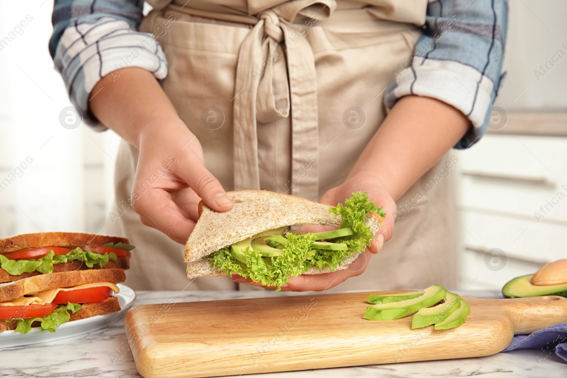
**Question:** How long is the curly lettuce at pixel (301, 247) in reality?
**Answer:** ~13.2 cm

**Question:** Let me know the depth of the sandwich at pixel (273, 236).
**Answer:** ~57.2 cm

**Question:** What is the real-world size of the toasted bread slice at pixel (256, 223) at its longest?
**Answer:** ~14.2 cm

